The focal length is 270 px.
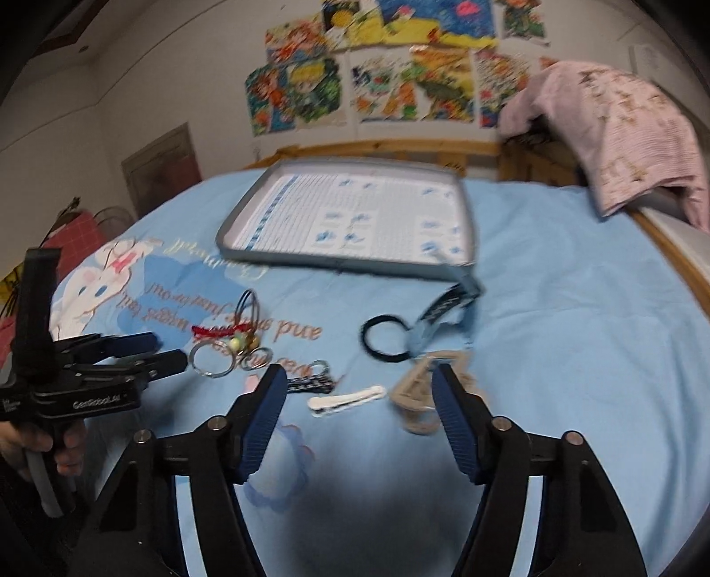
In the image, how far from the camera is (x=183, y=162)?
1.353 m

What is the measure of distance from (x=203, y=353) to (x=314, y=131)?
1243 mm

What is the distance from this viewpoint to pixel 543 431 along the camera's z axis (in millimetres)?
129

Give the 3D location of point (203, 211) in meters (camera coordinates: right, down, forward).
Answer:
(-0.295, -0.168, 0.443)

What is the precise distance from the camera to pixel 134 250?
36.5 cm

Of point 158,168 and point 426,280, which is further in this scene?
point 158,168

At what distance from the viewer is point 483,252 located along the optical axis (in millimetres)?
332

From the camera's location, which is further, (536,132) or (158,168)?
(158,168)

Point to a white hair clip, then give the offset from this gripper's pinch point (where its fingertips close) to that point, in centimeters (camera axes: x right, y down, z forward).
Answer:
(349, 398), offset (-0.7, 3.9, 6.9)

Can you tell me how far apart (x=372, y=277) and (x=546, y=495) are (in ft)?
0.955

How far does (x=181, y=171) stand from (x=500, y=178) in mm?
1890

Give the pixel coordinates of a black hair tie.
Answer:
[384,337]

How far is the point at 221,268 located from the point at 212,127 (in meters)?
1.409

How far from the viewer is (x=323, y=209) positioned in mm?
419

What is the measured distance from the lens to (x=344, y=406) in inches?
7.73

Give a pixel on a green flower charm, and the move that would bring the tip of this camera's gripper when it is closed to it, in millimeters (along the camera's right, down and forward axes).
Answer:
(231, 344), offset (-123, 7, 115)

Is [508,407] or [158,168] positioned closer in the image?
[508,407]

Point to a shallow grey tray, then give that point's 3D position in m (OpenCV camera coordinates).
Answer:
[337,262], at (-0.023, -0.044, 0.324)

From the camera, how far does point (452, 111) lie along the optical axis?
0.930 metres

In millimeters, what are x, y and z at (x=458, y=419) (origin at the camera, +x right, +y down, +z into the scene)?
(34, 40, 81)

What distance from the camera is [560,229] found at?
32.0cm
